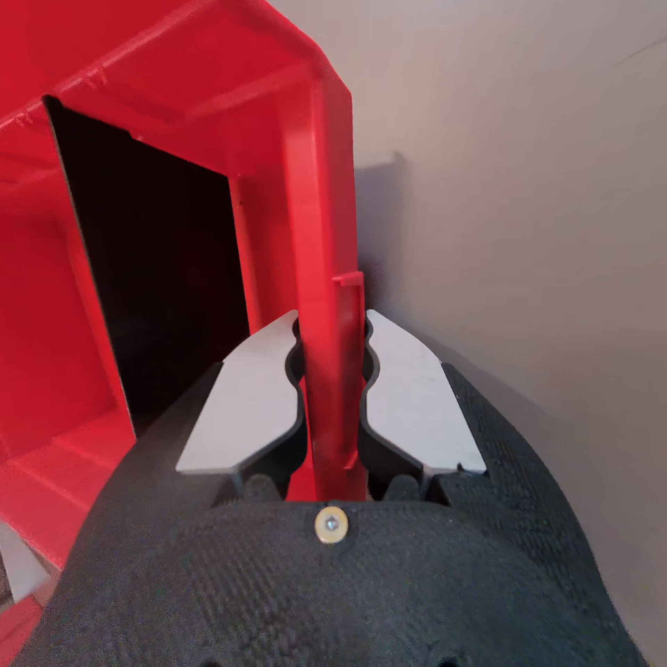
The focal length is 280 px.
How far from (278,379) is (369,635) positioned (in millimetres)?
60

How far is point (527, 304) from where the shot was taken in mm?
116

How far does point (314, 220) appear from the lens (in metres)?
0.090

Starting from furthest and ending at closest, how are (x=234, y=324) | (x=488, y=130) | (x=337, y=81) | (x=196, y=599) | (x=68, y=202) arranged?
(x=68, y=202) → (x=234, y=324) → (x=488, y=130) → (x=337, y=81) → (x=196, y=599)

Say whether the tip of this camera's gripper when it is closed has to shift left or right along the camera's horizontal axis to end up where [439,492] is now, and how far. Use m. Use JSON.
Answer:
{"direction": "right", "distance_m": 0.023}

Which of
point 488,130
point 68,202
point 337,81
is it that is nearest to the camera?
point 337,81

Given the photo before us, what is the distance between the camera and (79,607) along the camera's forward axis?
0.142 feet

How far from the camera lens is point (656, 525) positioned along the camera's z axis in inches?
4.56

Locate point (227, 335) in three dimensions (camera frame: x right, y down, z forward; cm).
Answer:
(-6.0, 0.1, 15.9)

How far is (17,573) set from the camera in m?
0.463

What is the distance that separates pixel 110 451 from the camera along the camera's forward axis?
8.98 inches

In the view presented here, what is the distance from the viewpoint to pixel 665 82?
86 millimetres

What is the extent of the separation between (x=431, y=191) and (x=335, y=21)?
83 mm

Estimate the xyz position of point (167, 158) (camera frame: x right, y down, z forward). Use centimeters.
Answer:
(-7.2, -7.6, 12.1)

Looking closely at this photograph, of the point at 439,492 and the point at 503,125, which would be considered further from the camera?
the point at 503,125

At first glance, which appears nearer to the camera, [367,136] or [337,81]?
[337,81]

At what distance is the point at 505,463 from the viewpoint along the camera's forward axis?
0.211 ft

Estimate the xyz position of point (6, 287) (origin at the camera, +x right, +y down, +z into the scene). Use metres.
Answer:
(-0.255, -0.036, 0.218)

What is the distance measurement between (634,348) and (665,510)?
2.75 inches

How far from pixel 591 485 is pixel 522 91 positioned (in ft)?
0.529

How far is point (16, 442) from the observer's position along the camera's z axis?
228 millimetres

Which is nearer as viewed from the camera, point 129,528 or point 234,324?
point 129,528

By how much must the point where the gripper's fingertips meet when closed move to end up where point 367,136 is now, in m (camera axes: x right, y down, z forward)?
(0.016, -0.079, -0.019)

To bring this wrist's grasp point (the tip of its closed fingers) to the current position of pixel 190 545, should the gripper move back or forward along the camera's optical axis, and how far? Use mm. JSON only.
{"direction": "back", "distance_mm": 97}

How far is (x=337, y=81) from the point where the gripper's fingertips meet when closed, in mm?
90

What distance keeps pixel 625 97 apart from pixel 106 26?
15.2 cm

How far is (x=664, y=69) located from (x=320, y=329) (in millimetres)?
133
